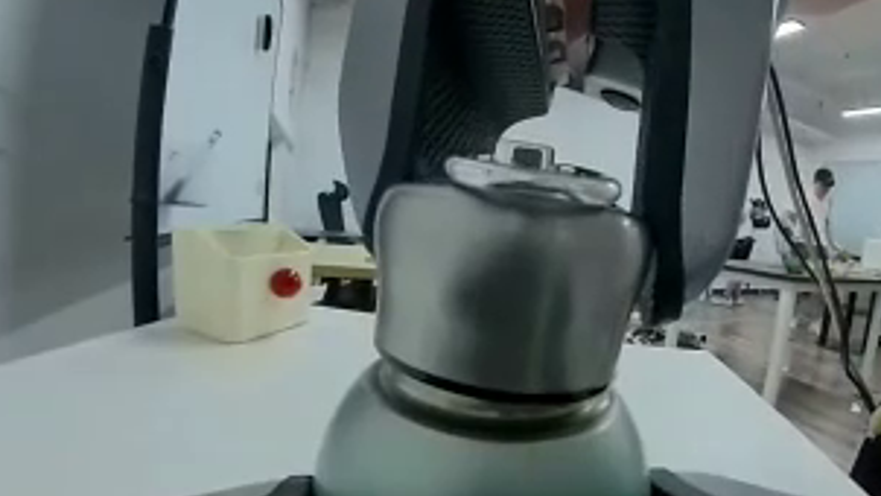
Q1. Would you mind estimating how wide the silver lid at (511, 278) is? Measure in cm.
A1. 4.9 cm

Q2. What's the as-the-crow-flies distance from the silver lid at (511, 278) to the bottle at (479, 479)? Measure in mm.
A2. 37 mm

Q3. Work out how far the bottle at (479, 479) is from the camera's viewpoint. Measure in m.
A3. 0.074 m

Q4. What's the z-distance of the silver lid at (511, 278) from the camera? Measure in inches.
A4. 2.8 in

